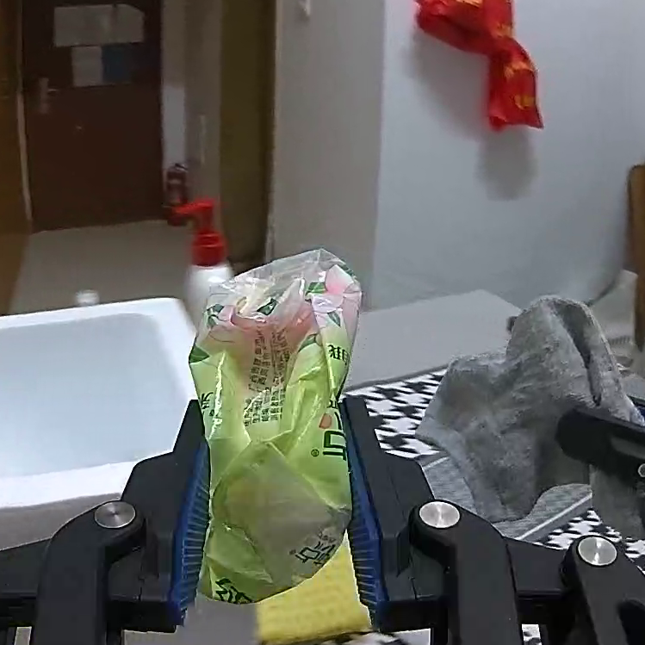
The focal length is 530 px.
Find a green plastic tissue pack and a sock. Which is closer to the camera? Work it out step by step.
Green plastic tissue pack: at (276, 418), depth ≈ 10.7 cm
Sock: at (521, 409), depth ≈ 18.3 cm
Comparison: 10.7 < 18.3
Answer: green plastic tissue pack
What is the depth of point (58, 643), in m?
0.052
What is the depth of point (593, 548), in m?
0.065
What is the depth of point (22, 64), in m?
3.228
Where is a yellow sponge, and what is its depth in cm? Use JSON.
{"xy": [305, 604], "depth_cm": 27.0}
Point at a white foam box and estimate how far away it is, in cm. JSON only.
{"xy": [13, 418], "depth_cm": 30.8}
